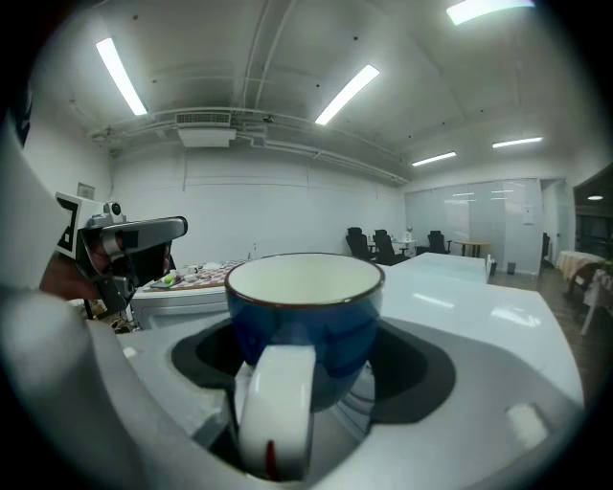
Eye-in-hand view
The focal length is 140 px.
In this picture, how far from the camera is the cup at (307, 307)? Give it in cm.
Depth: 6.8 centimeters.

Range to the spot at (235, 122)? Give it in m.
The depth is 2.010 meters.

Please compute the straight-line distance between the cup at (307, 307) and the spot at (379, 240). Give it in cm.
Approximately 361.7 centimeters.

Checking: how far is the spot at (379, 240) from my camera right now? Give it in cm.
Maybe 324.0 centimeters.

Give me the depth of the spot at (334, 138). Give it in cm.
Looks like 338.9 centimeters.

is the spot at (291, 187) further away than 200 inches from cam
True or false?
False

